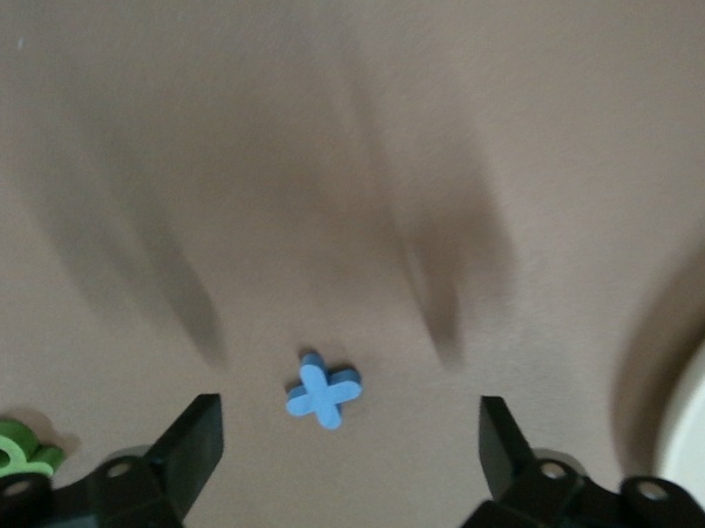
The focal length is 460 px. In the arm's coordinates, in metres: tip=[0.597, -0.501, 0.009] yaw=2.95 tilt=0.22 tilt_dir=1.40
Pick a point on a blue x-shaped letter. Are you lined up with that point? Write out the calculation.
Blue x-shaped letter: at (324, 393)
Where the gripper would land: (352, 397)
Error right in the image: about -0.010 m
Error up in the image: about 0.008 m
Image right, in the arm's axes = (cos(yaw), sin(yaw)) = (cos(2.95), sin(2.95)) = (-0.982, 0.190)
Image up, in the arm's axes = (-sin(yaw), cos(yaw)) = (-0.190, -0.982)
Move = error right * image right + error up * image up = -0.010 * (-0.982, 0.190) + 0.008 * (-0.190, -0.982) = (0.008, -0.010) m
Goal = tip + move = (0.597, -0.501) + (0.008, -0.010) = (0.605, -0.511) m
Length of the move = sqrt(0.008^2 + (-0.010)^2) = 0.013 m
Lined up (within 0.02 m)? 0.013 < 0.02, so yes
